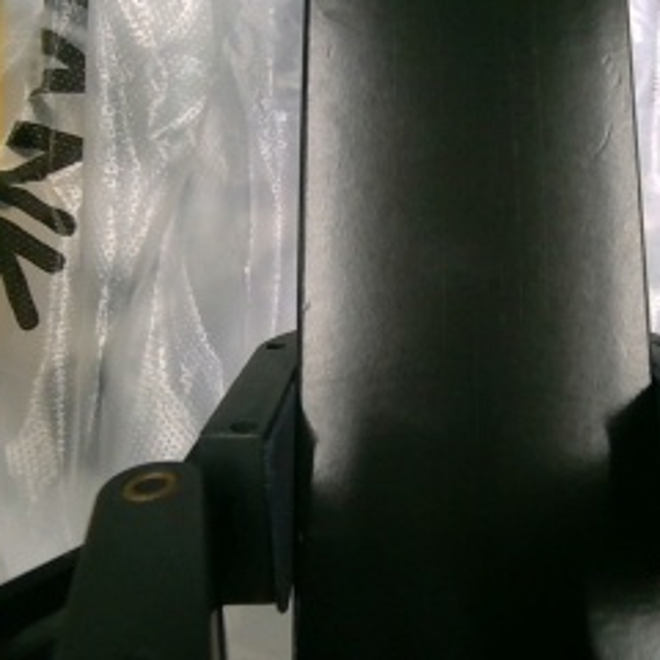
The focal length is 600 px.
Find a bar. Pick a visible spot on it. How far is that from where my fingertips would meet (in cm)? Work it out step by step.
Where the fingertips would meet: at (461, 364), depth ≈ 11.2 cm
Bar: at (466, 207), depth ≈ 8.5 cm
Ahead = object depth - fingertip depth = 8.5 - 11.2 = -2.7 cm
Right of the fingertips ≈ -0.1 cm
Down from the fingertips ≈ -2.4 cm
Straight-line distance = √(ahead² + right² + down²) = √((-2.7)² + (-0.1)² + (-2.4)²) = 3.6 cm
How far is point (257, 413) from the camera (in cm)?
7.3
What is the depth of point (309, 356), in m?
0.083
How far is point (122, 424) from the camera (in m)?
0.142
